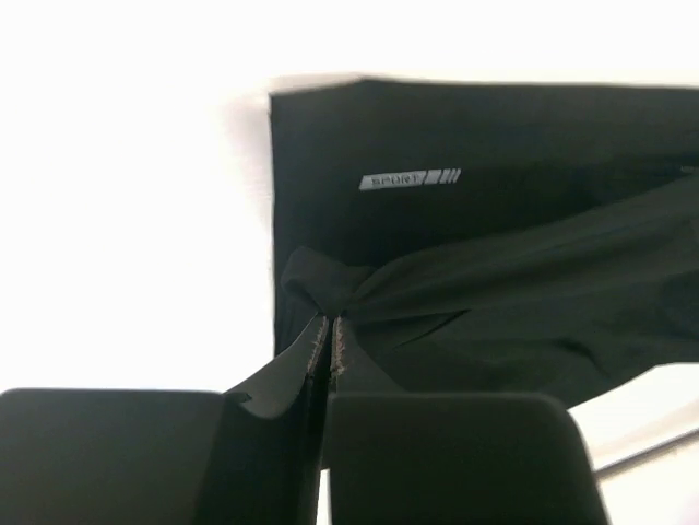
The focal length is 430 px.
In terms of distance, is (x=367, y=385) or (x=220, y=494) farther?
(x=367, y=385)

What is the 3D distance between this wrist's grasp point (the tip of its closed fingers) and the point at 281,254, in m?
0.114

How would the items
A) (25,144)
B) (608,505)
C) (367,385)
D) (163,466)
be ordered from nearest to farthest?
(163,466)
(367,385)
(25,144)
(608,505)

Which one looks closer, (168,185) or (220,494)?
(220,494)

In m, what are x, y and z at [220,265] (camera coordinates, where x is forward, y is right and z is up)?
(0.251, -0.076, 0.001)

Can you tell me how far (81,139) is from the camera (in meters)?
0.206

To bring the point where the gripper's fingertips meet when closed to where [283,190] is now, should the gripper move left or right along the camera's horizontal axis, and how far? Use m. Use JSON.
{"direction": "left", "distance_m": 0.031}

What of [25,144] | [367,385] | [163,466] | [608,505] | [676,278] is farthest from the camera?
[608,505]

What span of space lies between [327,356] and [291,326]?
0.167 meters

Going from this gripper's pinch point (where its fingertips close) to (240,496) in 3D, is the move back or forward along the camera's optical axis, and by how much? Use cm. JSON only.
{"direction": "back", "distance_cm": 10.8}

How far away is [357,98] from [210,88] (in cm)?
7.6

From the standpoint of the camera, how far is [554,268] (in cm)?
30.0

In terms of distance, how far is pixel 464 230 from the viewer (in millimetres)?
282

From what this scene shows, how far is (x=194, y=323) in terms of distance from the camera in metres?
0.261

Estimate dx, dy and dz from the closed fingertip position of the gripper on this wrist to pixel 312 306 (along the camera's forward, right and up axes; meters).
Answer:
(0.106, -0.016, -0.007)

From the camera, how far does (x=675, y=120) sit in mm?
292

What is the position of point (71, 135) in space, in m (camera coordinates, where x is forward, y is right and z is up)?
(0.204, -0.133, 0.063)

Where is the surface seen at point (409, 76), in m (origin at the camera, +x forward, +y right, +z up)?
(0.236, 0.033, 0.105)

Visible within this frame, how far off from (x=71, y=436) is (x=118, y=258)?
0.229 metres

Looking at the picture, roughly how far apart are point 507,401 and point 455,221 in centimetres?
25.4

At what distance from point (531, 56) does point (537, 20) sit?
0.019 metres

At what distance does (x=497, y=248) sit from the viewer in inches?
11.05

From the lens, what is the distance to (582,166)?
285 millimetres

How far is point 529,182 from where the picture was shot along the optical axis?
278mm

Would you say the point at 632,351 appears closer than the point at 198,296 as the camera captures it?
No

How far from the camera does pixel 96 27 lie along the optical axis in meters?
0.190

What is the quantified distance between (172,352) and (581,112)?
0.300 meters
